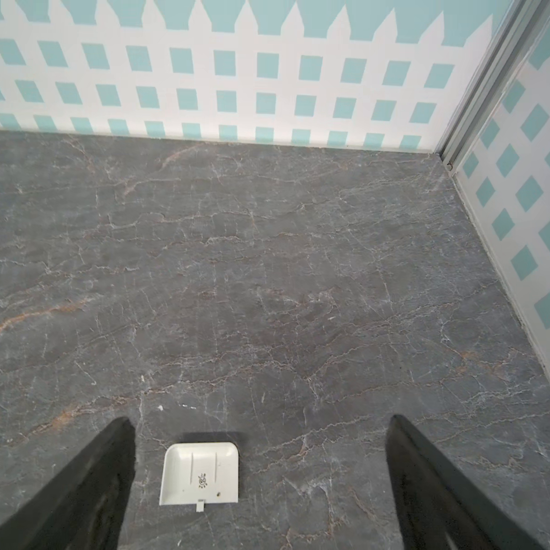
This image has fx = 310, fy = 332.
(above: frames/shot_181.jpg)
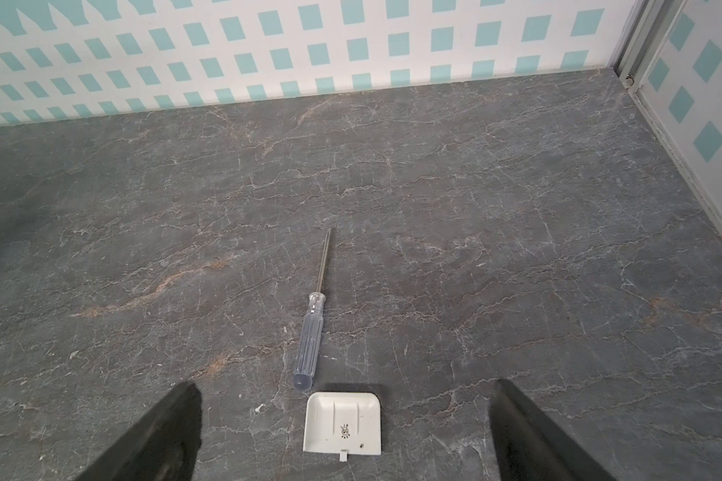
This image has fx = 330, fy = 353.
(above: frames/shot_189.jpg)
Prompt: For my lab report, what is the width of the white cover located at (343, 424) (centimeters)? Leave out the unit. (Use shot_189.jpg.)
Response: 5.6

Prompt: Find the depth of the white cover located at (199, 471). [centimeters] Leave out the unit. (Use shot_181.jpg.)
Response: 22.6

